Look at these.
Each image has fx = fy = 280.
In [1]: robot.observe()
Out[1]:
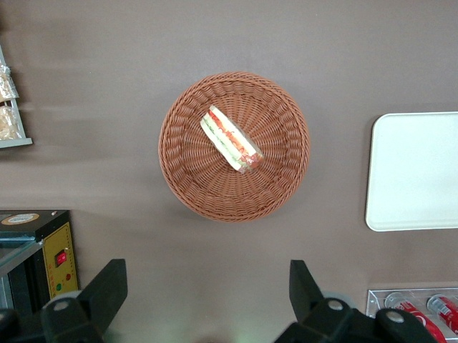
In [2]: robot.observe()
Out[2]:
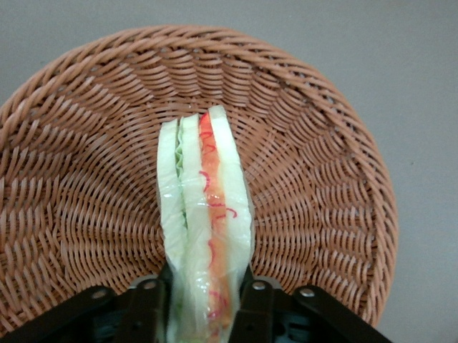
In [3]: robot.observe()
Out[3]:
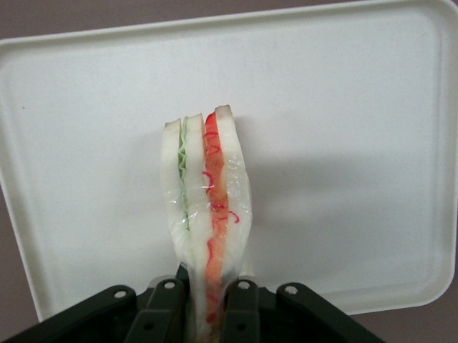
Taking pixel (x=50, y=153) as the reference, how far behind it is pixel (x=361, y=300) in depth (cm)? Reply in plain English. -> The depth gap between pixel (x=50, y=153) and the farther pixel (x=361, y=300) is 3.7 cm.
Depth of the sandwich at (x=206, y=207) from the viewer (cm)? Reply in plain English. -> The camera's distance to the sandwich at (x=206, y=207) comes out to 14.0 cm.
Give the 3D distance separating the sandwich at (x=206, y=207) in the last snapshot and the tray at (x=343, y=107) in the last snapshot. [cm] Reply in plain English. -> The distance of the sandwich at (x=206, y=207) in the last snapshot from the tray at (x=343, y=107) in the last snapshot is about 15.9 cm.
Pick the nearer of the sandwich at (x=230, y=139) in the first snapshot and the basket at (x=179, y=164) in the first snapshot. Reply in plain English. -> The sandwich at (x=230, y=139) in the first snapshot and the basket at (x=179, y=164) in the first snapshot differ in depth, and the closer of them is the sandwich.
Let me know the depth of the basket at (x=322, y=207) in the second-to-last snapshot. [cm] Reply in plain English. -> The z-distance from the camera to the basket at (x=322, y=207) in the second-to-last snapshot is 23.0 cm.
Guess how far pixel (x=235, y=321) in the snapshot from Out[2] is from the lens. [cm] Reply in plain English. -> The distance from the camera to pixel (x=235, y=321) in the snapshot from Out[2] is 9.0 cm.
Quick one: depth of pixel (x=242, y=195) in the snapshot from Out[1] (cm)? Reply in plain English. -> The range from the camera to pixel (x=242, y=195) in the snapshot from Out[1] is 59.8 cm.
